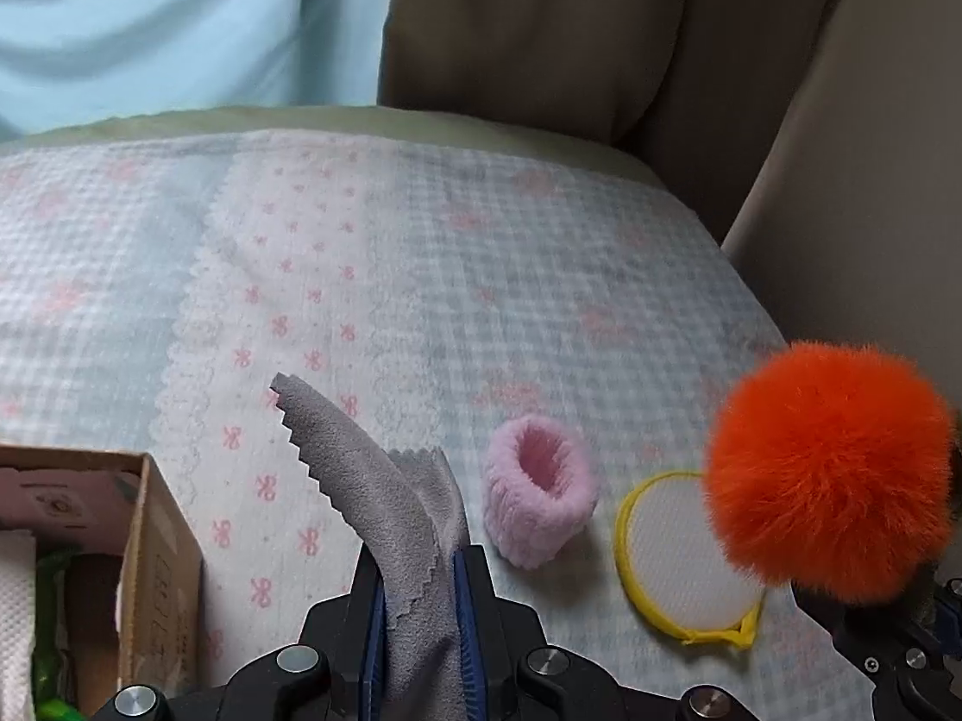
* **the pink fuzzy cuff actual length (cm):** 7.8
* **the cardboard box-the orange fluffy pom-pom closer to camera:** orange fluffy pom-pom
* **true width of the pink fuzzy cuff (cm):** 5.6
